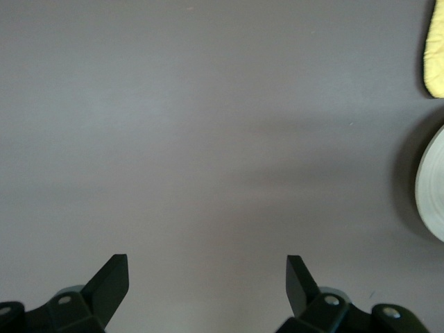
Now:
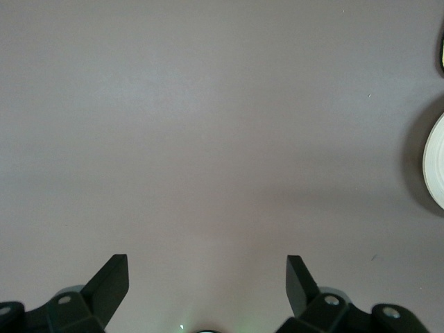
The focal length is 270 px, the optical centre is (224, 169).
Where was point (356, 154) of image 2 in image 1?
[342, 188]
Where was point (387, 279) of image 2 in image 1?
hidden
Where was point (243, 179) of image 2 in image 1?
[219, 229]
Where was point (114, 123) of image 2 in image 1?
[58, 183]
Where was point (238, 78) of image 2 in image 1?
[201, 117]
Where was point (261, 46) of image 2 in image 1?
[224, 78]
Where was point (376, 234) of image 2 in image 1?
[371, 270]
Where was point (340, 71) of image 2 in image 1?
[317, 100]
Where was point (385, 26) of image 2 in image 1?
[361, 46]
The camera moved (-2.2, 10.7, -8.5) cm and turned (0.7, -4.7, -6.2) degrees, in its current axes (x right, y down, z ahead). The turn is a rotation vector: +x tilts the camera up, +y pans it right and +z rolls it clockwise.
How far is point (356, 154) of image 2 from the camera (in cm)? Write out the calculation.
Match in image 1: (342, 188)
Lens distortion: small
With the camera's turn undone = (342, 188) rotated by (-0.7, 4.7, 6.2) degrees = (366, 207)
Disparity in y = 207 - 154 = 53 px
Pixels from centre = 207 - 169 = 38 px
Depth = (focal length × move down - pixels from centre × move ahead) / disparity = (270 × 10.7 - 38 × (-8.5)) / 53 = (2889 - (-323)) / 53 = 3212 / 53 = 60.6 cm
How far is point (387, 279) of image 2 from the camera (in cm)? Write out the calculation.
Match in image 1: hidden, so can't triangulate
Estimated depth ≈ 64.9 cm
